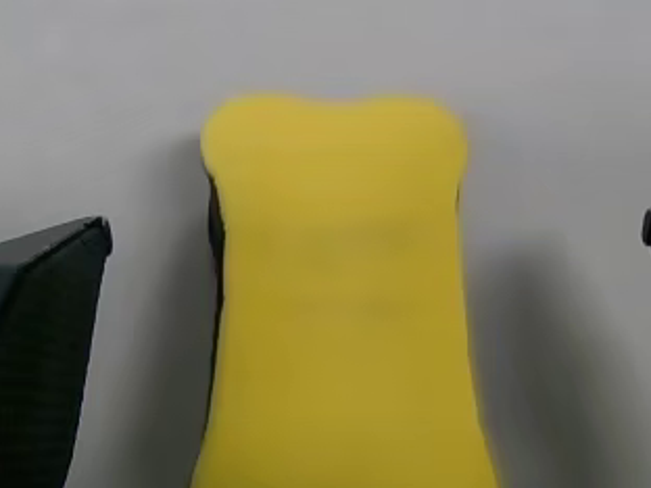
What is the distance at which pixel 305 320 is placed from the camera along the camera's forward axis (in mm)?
104

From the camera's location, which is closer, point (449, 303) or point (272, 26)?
point (449, 303)

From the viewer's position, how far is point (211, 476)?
0.09m

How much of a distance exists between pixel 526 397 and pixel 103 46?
93 millimetres

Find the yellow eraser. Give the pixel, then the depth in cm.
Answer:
(345,380), 10.1 cm

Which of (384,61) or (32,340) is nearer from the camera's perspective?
(32,340)

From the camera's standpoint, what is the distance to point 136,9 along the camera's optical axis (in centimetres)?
14.9

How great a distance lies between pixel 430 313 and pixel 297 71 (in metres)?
0.06

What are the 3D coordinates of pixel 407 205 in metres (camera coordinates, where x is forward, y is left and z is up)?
(0.113, -0.011, 0.005)

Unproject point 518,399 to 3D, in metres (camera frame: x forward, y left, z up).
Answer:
(0.115, -0.026, -0.021)

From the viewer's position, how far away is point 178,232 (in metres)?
0.13

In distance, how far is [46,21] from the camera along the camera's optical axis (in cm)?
14.7

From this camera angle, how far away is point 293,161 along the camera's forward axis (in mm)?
116

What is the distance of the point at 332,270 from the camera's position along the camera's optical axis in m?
0.11

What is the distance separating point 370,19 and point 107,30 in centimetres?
4.9

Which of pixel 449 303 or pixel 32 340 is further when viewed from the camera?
pixel 449 303

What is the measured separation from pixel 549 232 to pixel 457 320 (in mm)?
30

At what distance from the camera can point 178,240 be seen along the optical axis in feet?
0.41
